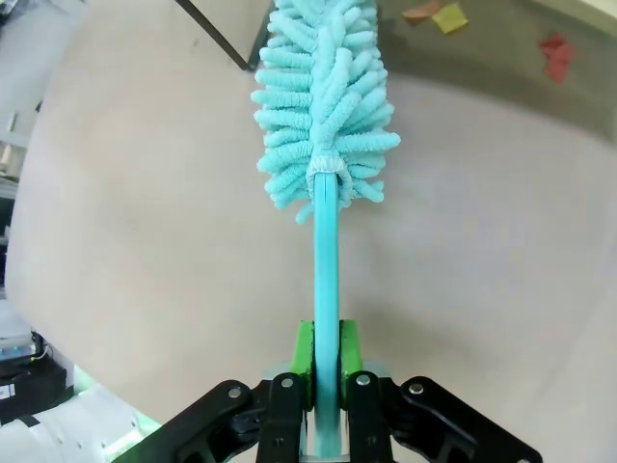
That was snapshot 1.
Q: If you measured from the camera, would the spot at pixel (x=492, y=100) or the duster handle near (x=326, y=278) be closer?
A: the duster handle near (x=326, y=278)
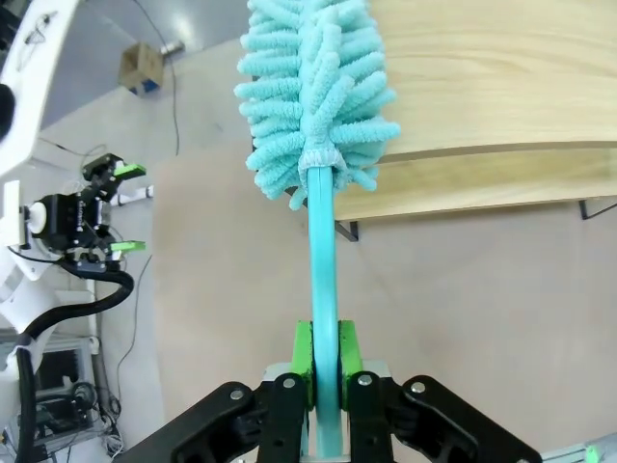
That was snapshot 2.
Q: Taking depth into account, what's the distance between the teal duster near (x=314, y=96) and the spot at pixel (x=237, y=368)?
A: ~0.546 m
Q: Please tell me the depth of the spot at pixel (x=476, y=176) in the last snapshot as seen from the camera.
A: ~0.353 m
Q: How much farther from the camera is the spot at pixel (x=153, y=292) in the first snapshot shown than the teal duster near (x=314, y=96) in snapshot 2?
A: 0.214 m
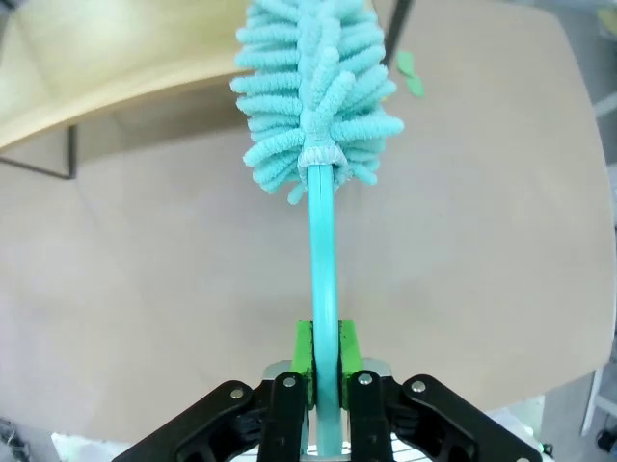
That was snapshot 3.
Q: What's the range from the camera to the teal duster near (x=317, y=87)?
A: ~0.126 m
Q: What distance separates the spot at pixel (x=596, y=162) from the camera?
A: ~0.397 m
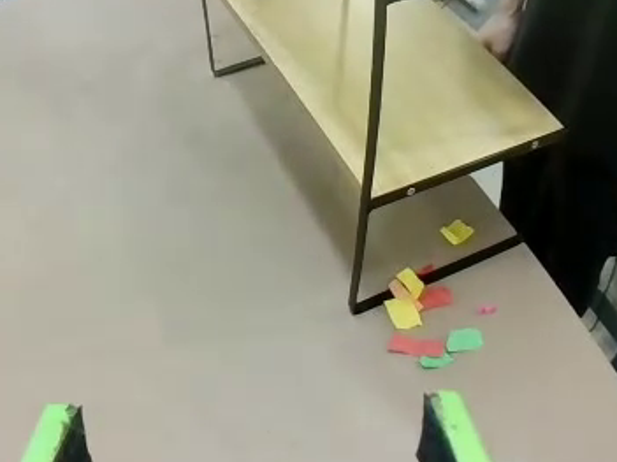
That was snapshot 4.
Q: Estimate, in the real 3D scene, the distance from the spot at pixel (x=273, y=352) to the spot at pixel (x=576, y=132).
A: ~0.494 m
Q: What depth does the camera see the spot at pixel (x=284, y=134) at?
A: ~0.747 m
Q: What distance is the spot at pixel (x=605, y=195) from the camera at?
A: ~0.834 m
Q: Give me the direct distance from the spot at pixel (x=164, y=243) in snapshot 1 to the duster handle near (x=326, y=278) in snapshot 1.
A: ~0.259 m
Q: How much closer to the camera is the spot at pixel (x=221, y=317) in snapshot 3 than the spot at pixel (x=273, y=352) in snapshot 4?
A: 0.170 m
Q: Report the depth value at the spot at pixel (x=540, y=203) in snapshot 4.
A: ~0.959 m
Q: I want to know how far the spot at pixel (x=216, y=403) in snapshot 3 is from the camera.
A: ~0.093 m
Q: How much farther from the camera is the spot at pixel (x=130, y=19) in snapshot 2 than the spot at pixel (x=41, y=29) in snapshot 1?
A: 0.953 m
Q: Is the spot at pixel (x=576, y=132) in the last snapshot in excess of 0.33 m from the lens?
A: yes
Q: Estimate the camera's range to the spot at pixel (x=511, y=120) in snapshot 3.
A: ~0.398 m
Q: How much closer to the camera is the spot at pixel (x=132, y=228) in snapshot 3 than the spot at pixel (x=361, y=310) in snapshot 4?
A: 0.195 m
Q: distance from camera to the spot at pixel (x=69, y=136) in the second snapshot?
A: ~2.057 m
